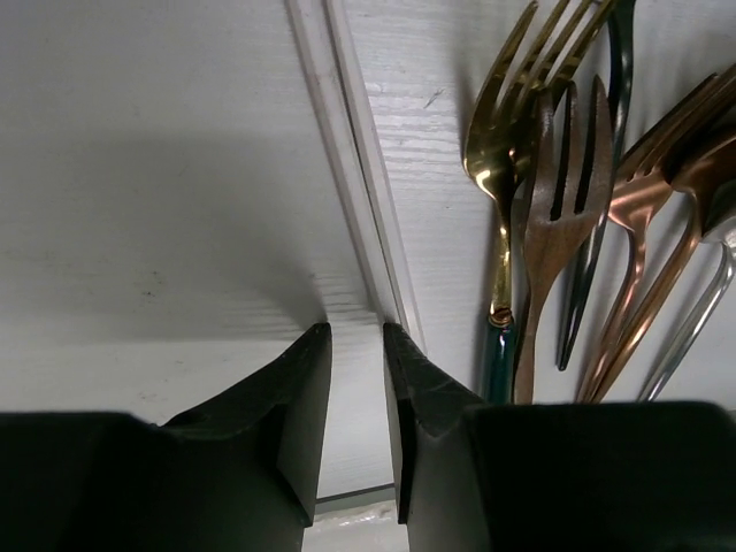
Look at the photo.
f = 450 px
Q1. If the gripper was sweeping rightward in the camera view to line up with the dark green handle seen at <499, 347> and stopped now, which describes its error, stopped short or overshot?
A1. stopped short

Q2. A list sorted from nearest to farthest from the camera puts the dark green handle seen at <499, 347> before the thin dark handle seen at <622, 17>. Is that order correct or wrong?
A2. wrong

Q3. If the wrist turned the camera away from the fork seen at <566, 200>, would it be turning left or right?
A3. left

